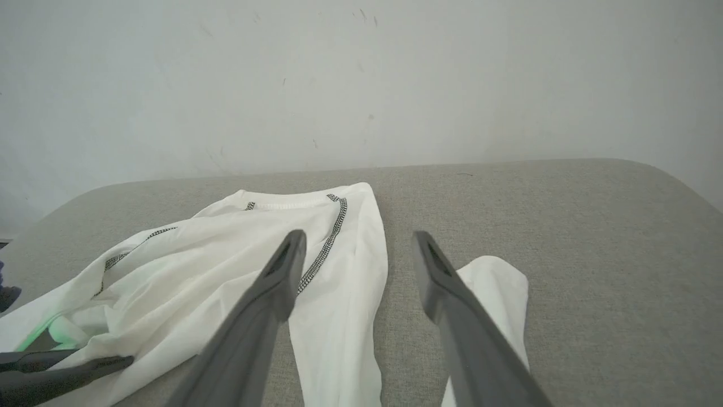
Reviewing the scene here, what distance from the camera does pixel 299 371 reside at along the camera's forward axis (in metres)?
0.201

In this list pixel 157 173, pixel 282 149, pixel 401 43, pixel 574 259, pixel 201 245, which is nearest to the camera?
pixel 574 259

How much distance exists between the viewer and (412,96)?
0.494m

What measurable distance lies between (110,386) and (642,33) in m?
0.740

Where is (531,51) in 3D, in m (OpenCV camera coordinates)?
(0.267, -0.233, 0.422)

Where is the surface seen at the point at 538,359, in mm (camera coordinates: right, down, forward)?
(125, 110, 191)

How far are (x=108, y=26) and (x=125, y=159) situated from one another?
1.083 ft

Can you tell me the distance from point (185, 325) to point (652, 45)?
0.684 metres

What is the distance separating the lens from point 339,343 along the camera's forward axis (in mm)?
201

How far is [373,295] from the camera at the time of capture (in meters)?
0.226

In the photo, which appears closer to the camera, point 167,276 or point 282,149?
point 167,276

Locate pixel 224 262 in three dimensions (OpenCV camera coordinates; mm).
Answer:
(-131, 58, 270)

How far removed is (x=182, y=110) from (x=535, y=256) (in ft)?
2.233

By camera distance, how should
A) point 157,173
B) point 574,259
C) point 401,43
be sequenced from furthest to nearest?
1. point 157,173
2. point 401,43
3. point 574,259

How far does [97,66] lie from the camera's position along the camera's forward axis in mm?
551

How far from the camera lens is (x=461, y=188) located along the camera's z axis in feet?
1.211

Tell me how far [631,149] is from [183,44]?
84.0cm

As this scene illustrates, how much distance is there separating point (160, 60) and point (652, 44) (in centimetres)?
83.2

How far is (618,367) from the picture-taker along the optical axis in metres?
0.180

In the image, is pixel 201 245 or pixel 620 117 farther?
pixel 620 117

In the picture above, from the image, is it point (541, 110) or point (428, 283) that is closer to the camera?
point (428, 283)

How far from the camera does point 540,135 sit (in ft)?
1.646

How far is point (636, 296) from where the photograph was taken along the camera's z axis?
0.718 feet
